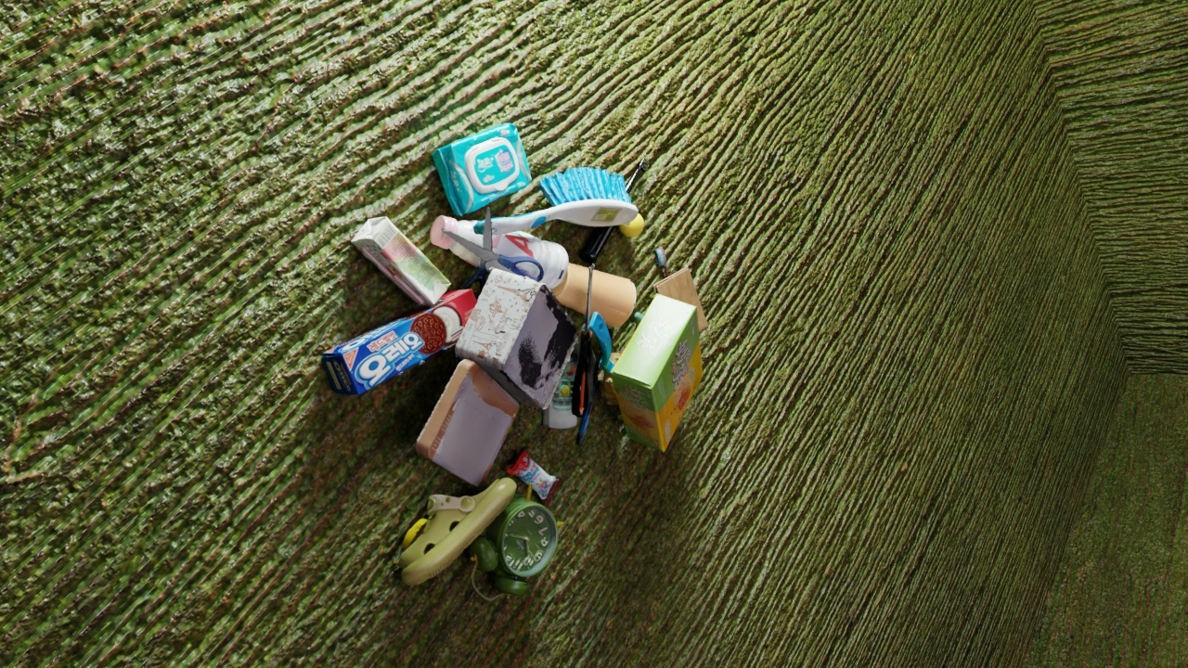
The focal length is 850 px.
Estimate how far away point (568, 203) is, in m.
1.171
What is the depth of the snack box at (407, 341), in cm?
107.1
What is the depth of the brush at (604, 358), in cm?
123.7
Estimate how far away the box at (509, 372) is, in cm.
111.7
